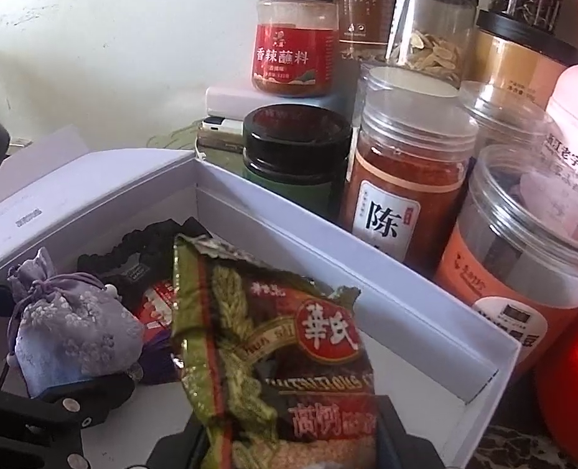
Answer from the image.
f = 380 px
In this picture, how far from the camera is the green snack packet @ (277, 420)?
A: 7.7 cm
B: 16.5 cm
A
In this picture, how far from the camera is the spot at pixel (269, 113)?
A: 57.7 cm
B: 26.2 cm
B
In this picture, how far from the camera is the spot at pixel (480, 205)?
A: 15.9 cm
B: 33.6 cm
A
